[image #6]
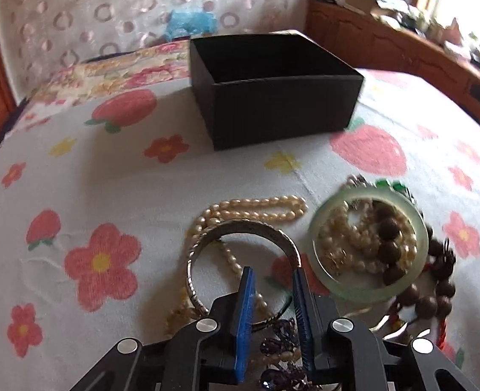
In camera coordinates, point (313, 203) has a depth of 17.1 centimeters.
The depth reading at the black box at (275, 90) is 17.4 centimeters.
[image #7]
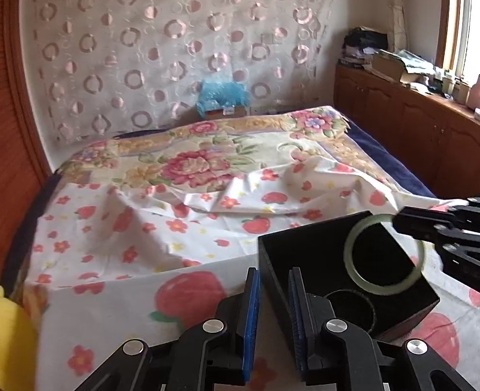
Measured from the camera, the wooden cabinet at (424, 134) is 125.8 centimeters away.
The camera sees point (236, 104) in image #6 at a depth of 17.4 centimeters.
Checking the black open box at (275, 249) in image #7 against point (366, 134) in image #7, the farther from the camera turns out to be point (366, 134) in image #7.
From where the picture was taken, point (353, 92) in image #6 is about 19.3 centimeters away.
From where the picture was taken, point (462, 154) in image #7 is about 100.4 centimeters away.
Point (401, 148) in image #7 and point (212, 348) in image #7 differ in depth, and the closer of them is point (212, 348) in image #7.
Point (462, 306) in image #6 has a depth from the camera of 11.4 centimeters.
